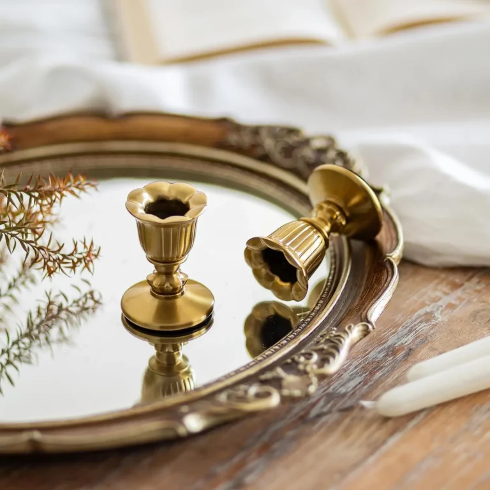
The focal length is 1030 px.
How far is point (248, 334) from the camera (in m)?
0.478
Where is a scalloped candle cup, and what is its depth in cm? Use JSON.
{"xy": [166, 218], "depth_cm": 46.3}
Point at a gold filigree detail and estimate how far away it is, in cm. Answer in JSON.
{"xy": [281, 379], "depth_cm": 42.1}
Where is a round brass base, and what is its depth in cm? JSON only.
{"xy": [167, 307], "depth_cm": 48.2}
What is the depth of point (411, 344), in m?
0.494
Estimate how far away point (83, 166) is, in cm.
62.4
